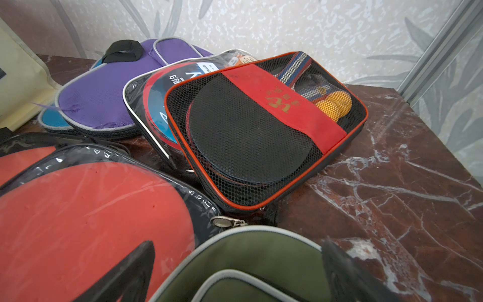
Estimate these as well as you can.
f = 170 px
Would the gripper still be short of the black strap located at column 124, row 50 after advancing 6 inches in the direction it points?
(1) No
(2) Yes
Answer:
2
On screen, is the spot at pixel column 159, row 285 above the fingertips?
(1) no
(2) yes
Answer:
1
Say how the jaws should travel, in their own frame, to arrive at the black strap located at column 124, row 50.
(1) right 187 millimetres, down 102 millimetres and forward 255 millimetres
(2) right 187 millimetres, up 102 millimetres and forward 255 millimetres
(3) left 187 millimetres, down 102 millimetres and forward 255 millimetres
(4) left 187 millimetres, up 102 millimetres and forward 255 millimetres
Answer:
4
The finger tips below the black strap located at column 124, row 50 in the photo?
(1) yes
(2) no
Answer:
1
